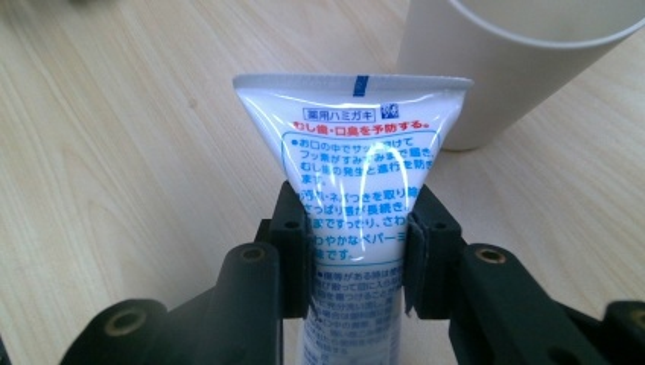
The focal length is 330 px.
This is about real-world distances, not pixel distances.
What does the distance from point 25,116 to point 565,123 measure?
1.084 feet

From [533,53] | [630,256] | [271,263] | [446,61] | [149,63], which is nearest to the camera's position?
[271,263]

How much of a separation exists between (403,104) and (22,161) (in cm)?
23.5

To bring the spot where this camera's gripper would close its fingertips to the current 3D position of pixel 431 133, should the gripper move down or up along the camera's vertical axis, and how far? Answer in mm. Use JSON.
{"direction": "up", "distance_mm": 19}

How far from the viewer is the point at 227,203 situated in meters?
0.19

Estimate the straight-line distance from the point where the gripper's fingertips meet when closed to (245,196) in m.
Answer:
0.09

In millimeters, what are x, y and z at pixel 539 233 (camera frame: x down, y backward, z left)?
(27, -174, -115)

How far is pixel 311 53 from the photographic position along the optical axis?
8.30 inches

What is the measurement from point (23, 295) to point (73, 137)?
0.09 metres

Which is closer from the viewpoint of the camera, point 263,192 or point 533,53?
point 533,53

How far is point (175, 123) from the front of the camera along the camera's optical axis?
0.664ft

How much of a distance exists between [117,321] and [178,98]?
0.585 ft

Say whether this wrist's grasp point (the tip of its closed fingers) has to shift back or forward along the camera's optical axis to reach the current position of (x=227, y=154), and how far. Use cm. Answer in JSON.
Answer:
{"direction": "forward", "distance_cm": 8.3}

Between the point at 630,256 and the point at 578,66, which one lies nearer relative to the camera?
the point at 578,66

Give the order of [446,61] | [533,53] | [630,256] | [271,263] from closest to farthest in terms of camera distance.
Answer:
[271,263], [533,53], [446,61], [630,256]

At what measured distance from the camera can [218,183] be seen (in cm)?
19.0

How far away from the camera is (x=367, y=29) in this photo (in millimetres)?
214

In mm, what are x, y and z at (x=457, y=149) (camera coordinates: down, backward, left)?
(-18, -185, -76)

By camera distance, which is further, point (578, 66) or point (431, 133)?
point (578, 66)

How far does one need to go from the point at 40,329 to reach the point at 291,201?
0.18 metres

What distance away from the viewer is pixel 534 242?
17.3 cm

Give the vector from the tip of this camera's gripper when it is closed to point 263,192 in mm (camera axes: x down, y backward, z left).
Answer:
(-1, -75, 42)

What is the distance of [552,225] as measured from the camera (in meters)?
0.17

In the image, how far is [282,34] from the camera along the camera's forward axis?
21.7 centimetres

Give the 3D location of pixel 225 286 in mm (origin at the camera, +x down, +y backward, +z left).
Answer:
(19, -61, 18)

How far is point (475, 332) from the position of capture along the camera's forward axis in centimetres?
6.5

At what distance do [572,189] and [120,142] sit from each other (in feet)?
0.86
